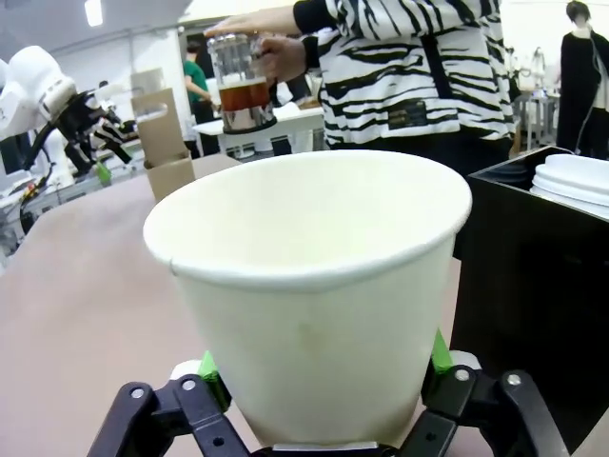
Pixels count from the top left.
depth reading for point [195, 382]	9 centimeters
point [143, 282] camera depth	39 centimeters
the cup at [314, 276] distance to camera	6 centimeters
